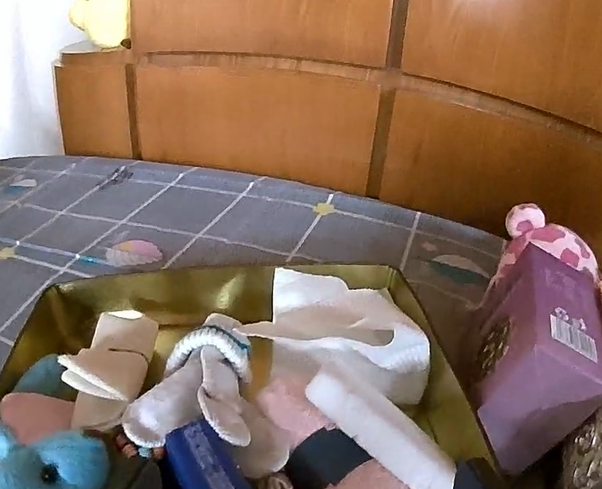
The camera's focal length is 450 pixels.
Operator: What's the distance to the blue box @ <219, 487> from the camera position (cm)? Just the number.
Robot: 17.2
Operator: Could you tell me how far apart the blue plush elephant @ <39, 480> and the blue box @ <219, 487> really are (cm)? Just the number.
Robot: 8.3
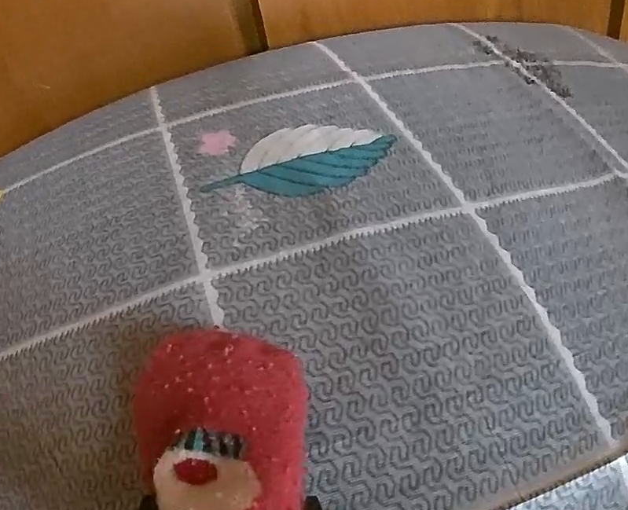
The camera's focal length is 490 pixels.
Operator: What's the distance to the point at <497, 332> from the camera position (cm)? Just the number.
Robot: 14.8
Operator: Could you tell me how far apart the grey mat @ <436, 305> and the point at <353, 130> really are (cm)? Just the number.
Robot: 10.2
